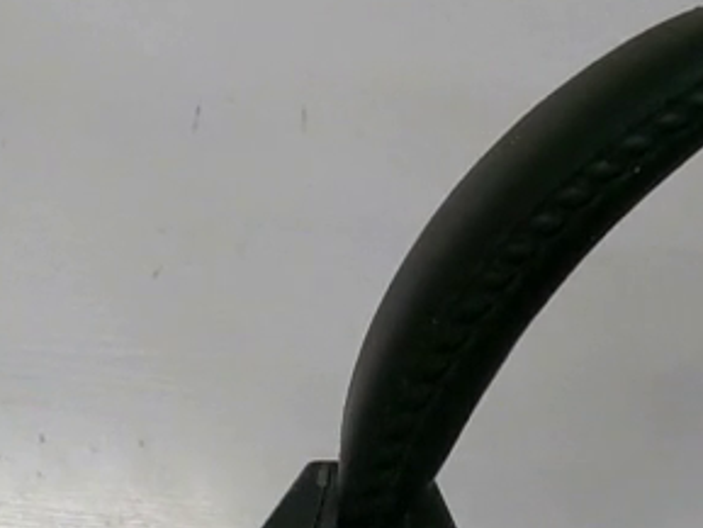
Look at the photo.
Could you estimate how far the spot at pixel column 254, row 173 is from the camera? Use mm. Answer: 585 mm
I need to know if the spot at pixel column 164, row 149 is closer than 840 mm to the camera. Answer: yes
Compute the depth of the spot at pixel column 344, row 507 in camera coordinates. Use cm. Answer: 11.1 cm
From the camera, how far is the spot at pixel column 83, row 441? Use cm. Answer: 51.2 cm
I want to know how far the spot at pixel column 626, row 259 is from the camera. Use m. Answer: 0.606 m
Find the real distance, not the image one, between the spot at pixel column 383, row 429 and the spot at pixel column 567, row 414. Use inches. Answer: 18.8 in
